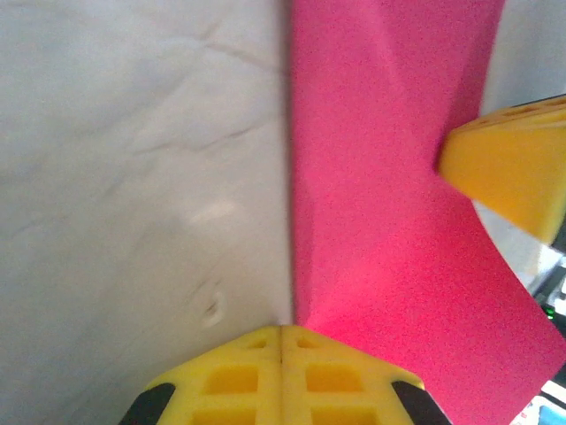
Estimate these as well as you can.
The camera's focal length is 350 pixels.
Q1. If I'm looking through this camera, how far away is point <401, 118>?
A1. 10 centimetres

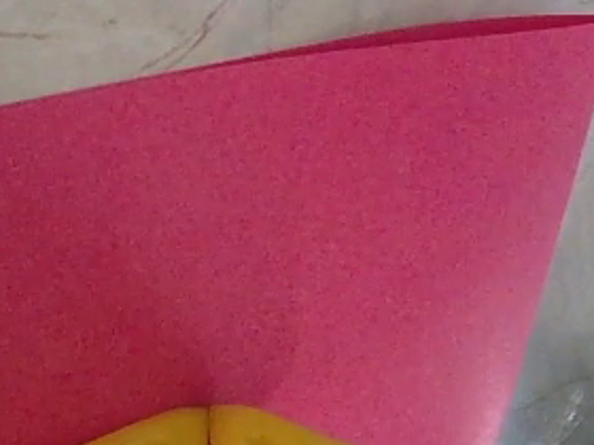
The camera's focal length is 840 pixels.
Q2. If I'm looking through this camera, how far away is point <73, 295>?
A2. 7 centimetres

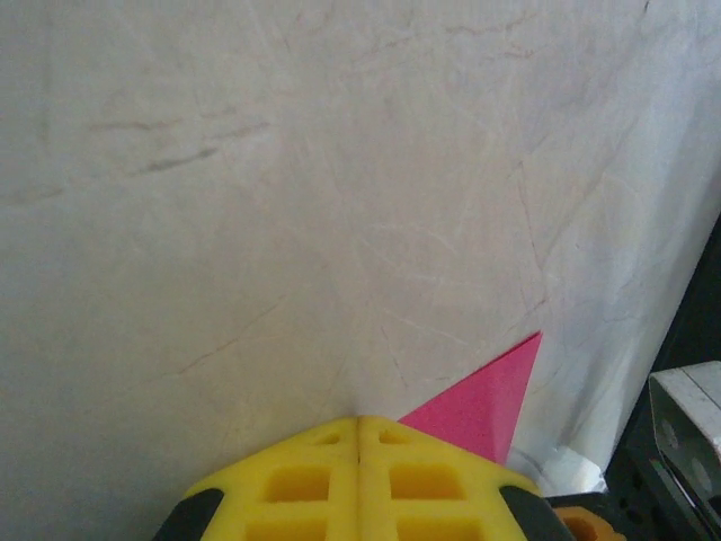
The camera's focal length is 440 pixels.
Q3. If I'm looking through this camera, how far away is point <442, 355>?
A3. 11 centimetres

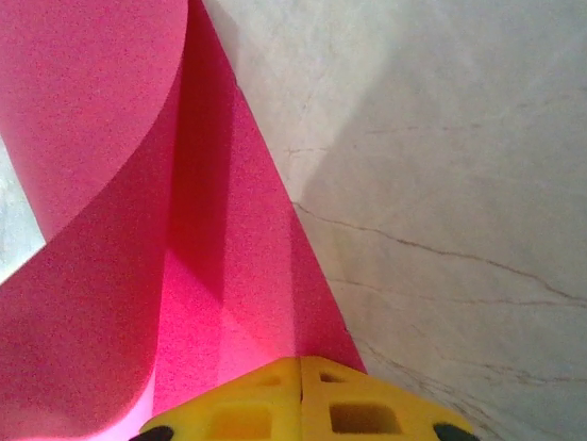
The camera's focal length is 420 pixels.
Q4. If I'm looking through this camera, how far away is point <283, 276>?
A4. 8 centimetres

